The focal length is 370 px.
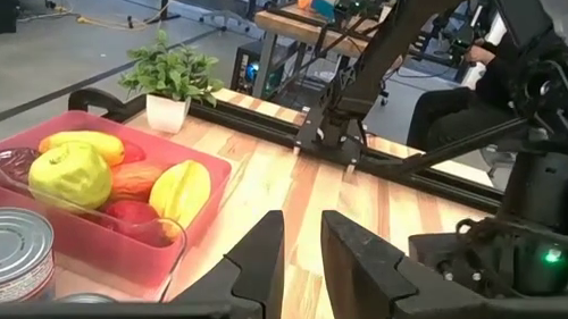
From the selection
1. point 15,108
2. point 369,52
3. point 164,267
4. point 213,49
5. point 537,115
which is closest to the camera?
point 537,115

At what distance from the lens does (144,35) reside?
3.787 metres

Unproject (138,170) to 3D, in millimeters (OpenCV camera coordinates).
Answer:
(-180, 14, 446)

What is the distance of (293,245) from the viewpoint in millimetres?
487

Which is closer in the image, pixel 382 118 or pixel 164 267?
pixel 164 267

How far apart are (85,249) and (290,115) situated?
1.827ft

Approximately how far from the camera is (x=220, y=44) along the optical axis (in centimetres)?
394.3

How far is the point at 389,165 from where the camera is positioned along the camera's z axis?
2.293ft

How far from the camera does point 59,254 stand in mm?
383

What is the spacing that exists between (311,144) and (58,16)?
4144 mm

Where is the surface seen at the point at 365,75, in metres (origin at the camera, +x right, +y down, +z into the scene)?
(0.130, -0.135, 0.595)

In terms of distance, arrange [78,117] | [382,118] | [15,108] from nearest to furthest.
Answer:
[78,117], [15,108], [382,118]

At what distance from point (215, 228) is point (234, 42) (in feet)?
13.043

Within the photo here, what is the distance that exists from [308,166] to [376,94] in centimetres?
17.2

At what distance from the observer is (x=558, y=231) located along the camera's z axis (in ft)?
0.841

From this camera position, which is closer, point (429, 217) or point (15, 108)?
point (429, 217)

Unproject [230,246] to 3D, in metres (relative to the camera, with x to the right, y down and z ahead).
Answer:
(-0.068, 0.109, 0.457)

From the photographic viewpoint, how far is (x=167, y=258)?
358mm

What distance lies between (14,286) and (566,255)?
40.1 centimetres

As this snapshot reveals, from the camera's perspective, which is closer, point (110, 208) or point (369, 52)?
point (110, 208)

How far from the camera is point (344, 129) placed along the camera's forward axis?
0.697 metres

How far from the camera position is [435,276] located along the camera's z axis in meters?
0.067

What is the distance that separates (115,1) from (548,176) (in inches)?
208.05
